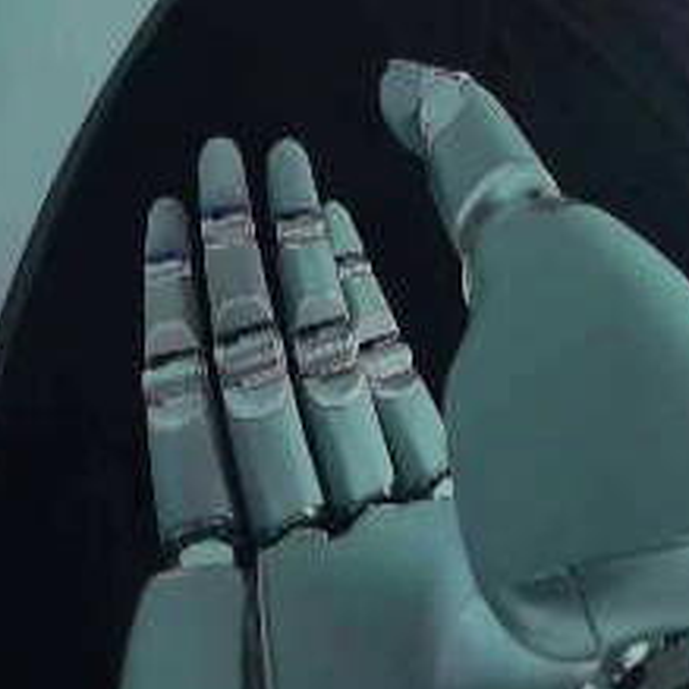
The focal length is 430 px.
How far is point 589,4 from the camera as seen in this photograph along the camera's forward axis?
82.9 cm

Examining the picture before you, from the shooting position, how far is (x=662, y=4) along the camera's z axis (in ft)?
3.145

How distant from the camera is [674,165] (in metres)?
0.840

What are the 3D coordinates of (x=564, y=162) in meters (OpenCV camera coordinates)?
(0.431, -0.288, 0.731)

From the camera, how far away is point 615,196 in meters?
0.760

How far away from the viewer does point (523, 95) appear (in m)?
0.722

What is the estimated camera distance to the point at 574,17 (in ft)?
2.625

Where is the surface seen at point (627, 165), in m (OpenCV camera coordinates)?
(0.641, -0.321, 0.786)

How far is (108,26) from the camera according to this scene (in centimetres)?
17.3

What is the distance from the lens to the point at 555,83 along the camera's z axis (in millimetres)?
754

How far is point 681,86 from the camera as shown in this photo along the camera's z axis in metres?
0.910
